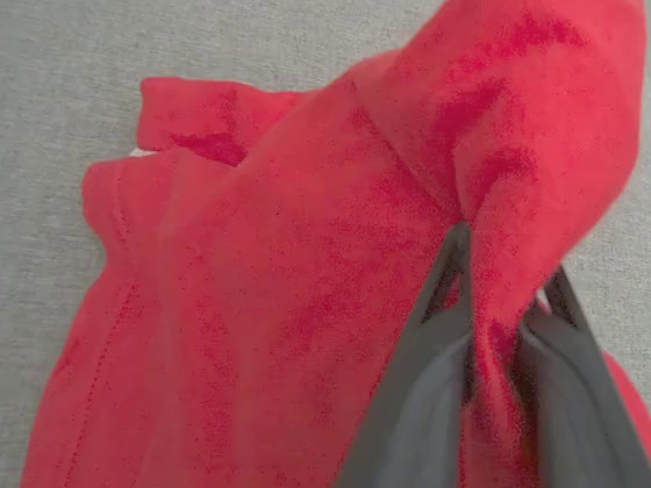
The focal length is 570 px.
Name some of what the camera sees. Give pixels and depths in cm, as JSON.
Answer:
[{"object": "garment", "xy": [287, 292], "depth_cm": 14.3}]

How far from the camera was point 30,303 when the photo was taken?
23.7 cm

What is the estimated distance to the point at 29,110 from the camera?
0.260 meters

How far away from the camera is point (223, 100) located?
0.790 feet

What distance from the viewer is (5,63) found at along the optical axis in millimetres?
266

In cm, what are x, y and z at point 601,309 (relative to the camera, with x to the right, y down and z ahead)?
(13.7, 3.5, 27.1)

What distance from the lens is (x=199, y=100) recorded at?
0.242 meters

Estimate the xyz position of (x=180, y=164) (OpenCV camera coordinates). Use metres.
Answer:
(-0.048, -0.028, 0.217)

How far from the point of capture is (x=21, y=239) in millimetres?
243

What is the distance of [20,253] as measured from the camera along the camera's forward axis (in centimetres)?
24.2

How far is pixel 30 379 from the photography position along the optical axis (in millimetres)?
230
